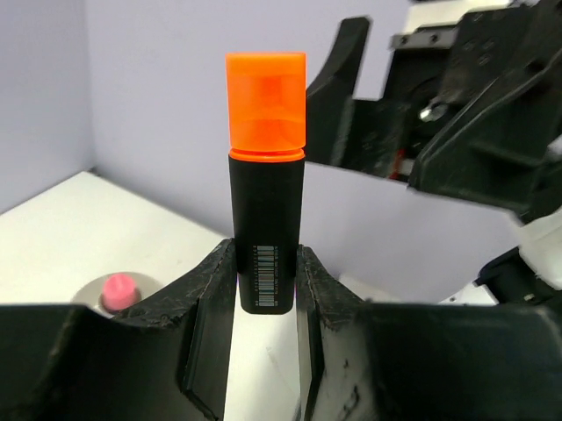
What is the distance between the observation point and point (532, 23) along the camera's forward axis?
15.1 centimetres

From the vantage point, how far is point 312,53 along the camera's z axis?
603 millimetres

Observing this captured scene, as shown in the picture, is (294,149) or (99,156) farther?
(99,156)

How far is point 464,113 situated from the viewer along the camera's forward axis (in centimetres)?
14.1

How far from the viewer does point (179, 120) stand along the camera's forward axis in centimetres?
76.1

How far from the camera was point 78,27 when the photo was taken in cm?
69.4

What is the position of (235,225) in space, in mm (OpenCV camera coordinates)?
(-18, 5, 137)

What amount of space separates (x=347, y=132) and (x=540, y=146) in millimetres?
109

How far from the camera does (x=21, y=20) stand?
59.0cm

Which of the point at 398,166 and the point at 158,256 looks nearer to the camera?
the point at 398,166

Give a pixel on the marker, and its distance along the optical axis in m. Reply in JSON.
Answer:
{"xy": [269, 175], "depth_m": 0.122}

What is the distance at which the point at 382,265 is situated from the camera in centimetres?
79.0

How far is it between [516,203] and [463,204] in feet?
1.82

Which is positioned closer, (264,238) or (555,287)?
(264,238)

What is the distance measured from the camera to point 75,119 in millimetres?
785

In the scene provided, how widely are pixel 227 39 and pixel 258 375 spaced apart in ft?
2.25

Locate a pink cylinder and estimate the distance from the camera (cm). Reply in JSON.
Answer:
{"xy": [118, 291], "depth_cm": 47.7}

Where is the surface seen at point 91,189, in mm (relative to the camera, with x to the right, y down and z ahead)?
(-463, -60, 838)

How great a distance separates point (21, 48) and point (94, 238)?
372 millimetres
